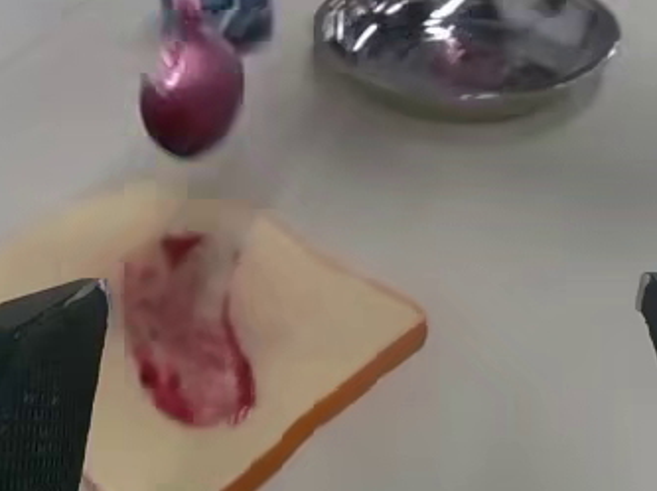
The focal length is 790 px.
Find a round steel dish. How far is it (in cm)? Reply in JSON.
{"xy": [470, 34], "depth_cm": 38.4}
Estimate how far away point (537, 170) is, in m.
0.312
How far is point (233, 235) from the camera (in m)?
0.269
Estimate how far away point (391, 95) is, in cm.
35.5
